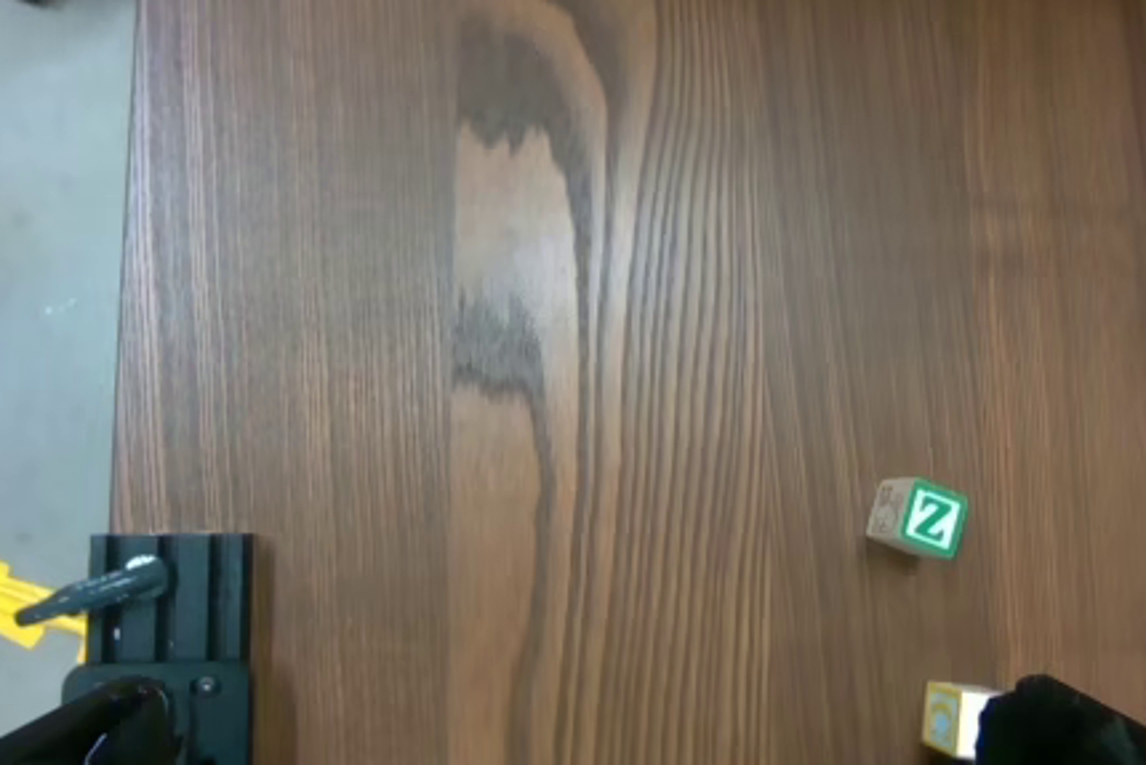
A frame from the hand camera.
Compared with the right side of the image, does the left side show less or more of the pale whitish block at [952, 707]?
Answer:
Less
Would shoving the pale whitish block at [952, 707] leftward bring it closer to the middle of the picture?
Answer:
Yes
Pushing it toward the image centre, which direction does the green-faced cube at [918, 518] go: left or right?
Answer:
Left
